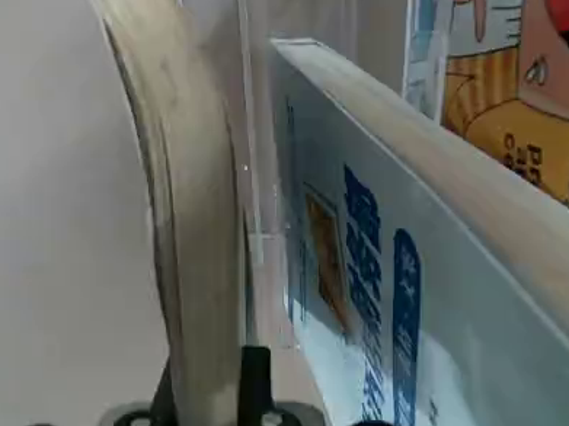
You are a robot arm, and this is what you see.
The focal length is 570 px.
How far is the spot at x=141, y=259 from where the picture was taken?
approx. 17.1in
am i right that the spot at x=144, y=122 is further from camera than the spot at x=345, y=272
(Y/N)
N
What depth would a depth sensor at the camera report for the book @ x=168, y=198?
approx. 4.5in
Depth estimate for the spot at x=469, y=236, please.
approx. 4.7in
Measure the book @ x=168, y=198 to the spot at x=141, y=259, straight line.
approx. 13.2in
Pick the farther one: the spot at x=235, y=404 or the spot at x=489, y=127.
the spot at x=489, y=127
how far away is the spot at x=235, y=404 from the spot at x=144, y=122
approx. 2.5in
